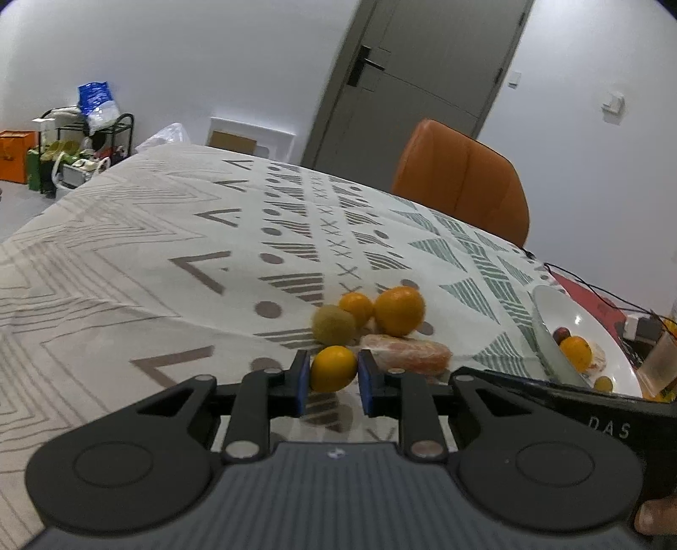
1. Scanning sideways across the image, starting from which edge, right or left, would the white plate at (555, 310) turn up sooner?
right
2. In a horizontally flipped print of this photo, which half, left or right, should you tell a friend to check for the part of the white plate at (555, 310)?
left
